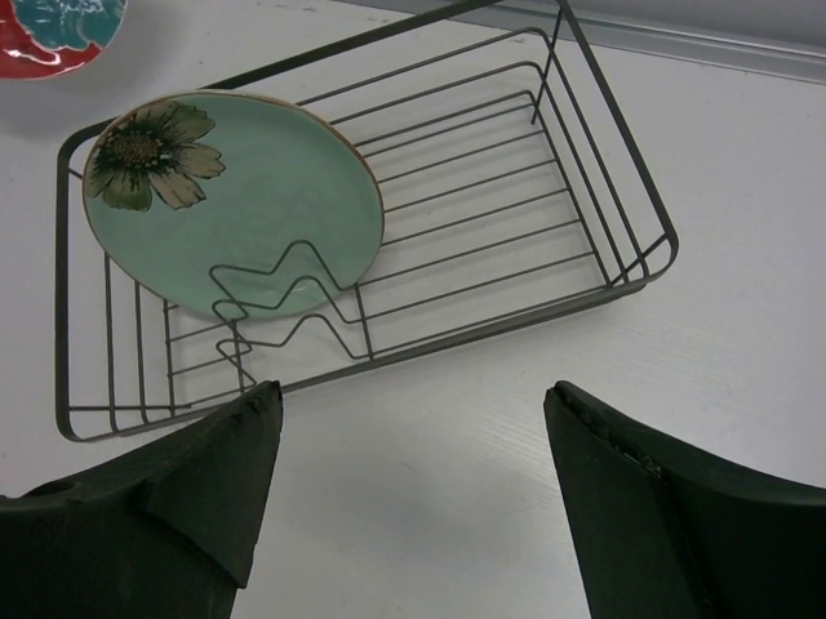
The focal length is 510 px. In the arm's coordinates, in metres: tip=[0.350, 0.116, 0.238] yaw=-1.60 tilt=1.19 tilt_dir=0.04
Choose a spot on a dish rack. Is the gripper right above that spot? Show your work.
Dish rack: pixel (523, 219)
Spot straight below the gripper: (472, 454)
Gap right in the image ≈ 0.052 m
Gap up in the image ≈ 0.189 m
Image right, in the arm's axes = (cos(yaw), sin(yaw)) = (cos(-1.60), sin(-1.60)) = (-0.029, -1.000)
Image up, in the arm's axes = (-sin(yaw), cos(yaw)) = (1.000, -0.029)
Move = gap right × image right + gap up × image up = 0.052 × (-0.029, -1.000) + 0.189 × (1.000, -0.029) = (0.187, -0.057) m
Target = tip + move = (0.350, 0.116) + (0.187, -0.057) = (0.537, 0.059) m
Distance to move = √(0.187² + (-0.057)²) = 0.195 m
Lined up (within 0.02 m)? 0.195 ≥ 0.02, so no
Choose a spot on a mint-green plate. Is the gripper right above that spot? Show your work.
Mint-green plate: pixel (204, 179)
Spot straight below the gripper: (472, 454)
Gap right in the image ≈ -0.158 m
Gap up in the image ≈ 0.168 m
Image right, in the arm's axes = (cos(yaw), sin(yaw)) = (cos(-1.60), sin(-1.60)) = (-0.029, -1.000)
Image up, in the arm's axes = (-sin(yaw), cos(yaw)) = (1.000, -0.029)
Move = gap right × image right + gap up × image up = -0.158 × (-0.029, -1.000) + 0.168 × (1.000, -0.029) = (0.173, 0.153) m
Target = tip + move = (0.350, 0.116) + (0.173, 0.153) = (0.523, 0.269) m
Distance to move = √(0.173² + 0.153²) = 0.231 m
Lined up (within 0.02 m)? 0.231 ≥ 0.02, so no
